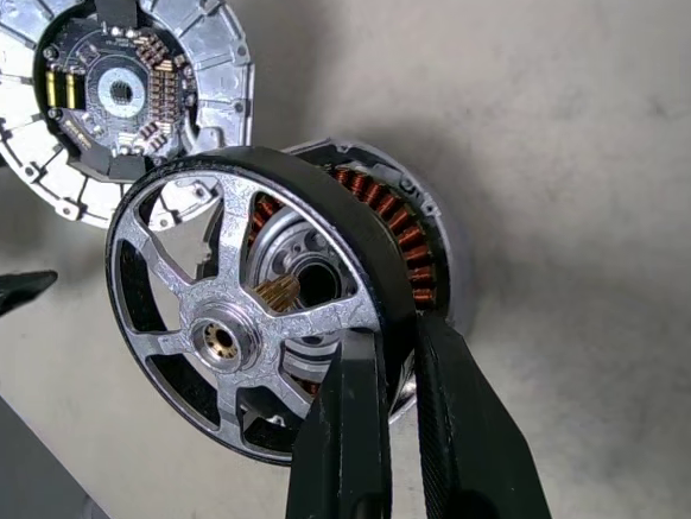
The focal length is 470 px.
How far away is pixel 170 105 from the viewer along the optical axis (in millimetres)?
150

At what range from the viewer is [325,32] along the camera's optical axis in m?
0.167

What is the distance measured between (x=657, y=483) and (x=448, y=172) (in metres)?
0.103

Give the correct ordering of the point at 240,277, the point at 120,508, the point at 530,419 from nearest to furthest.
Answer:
the point at 240,277
the point at 530,419
the point at 120,508

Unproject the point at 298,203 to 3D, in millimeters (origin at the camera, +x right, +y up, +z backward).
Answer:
(-9, 11, -91)

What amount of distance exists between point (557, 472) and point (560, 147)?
0.303ft

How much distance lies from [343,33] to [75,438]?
245 mm

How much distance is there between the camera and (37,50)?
0.147 m

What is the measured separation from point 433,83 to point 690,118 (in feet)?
0.228

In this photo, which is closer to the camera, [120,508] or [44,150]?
[44,150]

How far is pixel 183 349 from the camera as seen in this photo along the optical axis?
0.381 feet

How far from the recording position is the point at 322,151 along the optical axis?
13.1cm

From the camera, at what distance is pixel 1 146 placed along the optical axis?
156 mm

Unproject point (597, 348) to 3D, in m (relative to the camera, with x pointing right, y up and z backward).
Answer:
(0.070, -0.025, -0.130)

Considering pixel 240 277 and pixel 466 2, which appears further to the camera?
pixel 466 2

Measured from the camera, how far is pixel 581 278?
0.131m

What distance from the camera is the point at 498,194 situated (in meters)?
0.140
